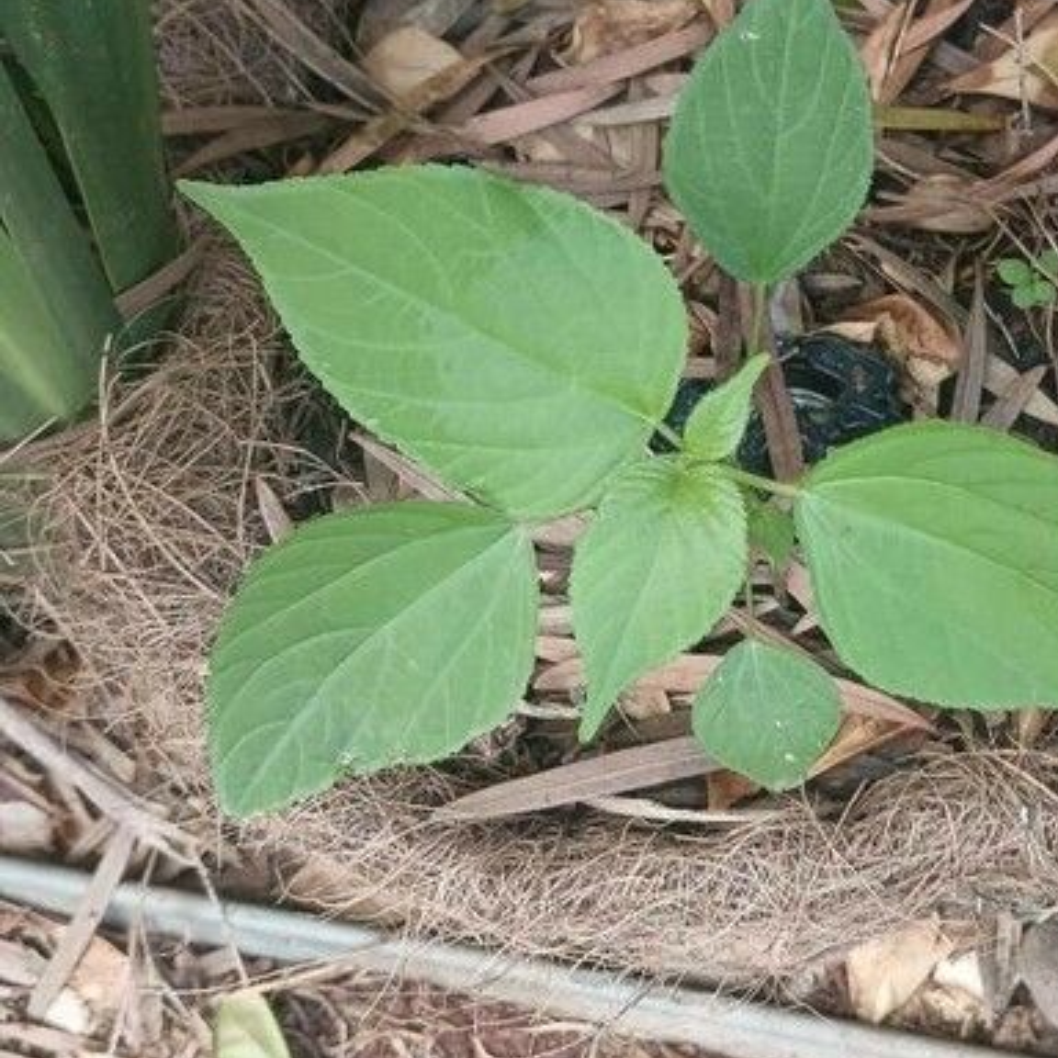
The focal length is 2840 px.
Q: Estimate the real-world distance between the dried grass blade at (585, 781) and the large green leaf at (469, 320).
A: roughly 15.2 centimeters
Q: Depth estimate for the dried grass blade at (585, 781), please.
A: roughly 66.3 centimeters
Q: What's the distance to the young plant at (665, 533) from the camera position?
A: roughly 57.0 centimeters
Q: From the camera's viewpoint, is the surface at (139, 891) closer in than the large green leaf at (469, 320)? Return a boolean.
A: false
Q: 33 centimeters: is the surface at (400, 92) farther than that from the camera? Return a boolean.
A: true
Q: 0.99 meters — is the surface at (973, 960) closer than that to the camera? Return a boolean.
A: true
